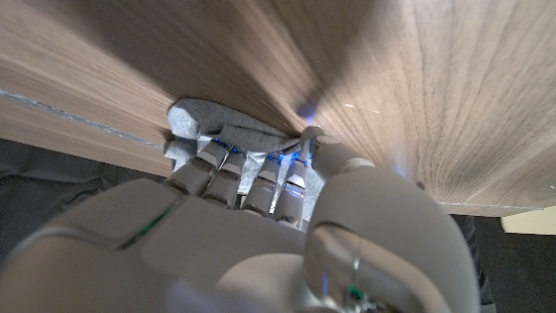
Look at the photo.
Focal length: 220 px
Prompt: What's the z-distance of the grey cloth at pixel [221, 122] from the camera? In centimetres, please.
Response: It's roughly 12.9 cm from the lens.

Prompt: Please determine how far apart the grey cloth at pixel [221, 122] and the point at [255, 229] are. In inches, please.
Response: I'd say 3.0 in.

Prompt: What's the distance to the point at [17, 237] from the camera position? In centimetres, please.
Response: The depth is 34.5 cm.

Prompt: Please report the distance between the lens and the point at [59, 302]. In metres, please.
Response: 0.043 m.

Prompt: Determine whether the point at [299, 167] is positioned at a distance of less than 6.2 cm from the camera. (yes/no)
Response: No.

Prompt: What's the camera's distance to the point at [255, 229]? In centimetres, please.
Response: The point at [255, 229] sits about 6.9 cm away.

